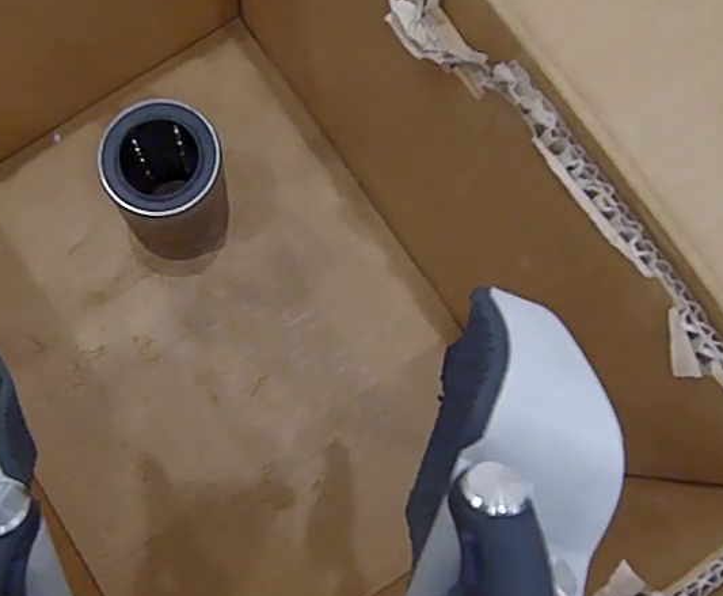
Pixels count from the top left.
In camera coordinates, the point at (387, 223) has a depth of 13.2 inches.
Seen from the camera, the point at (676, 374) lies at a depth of 7.5 inches.
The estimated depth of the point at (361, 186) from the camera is 13.3 inches.
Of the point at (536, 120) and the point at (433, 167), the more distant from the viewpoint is the point at (433, 167).
